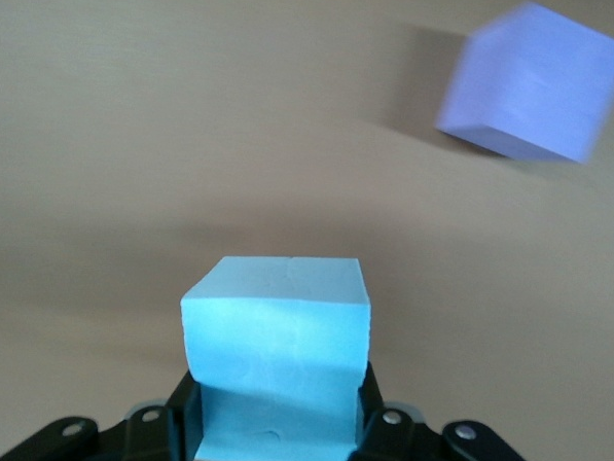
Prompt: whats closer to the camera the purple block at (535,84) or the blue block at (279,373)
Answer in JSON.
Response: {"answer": "blue block"}

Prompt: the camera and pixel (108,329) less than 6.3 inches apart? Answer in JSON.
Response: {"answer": false}

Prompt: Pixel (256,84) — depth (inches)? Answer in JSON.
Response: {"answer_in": 9.5}

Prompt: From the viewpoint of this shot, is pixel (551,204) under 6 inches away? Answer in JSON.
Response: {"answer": false}

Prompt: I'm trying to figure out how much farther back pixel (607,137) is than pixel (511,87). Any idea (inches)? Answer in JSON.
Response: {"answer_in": 2.9}

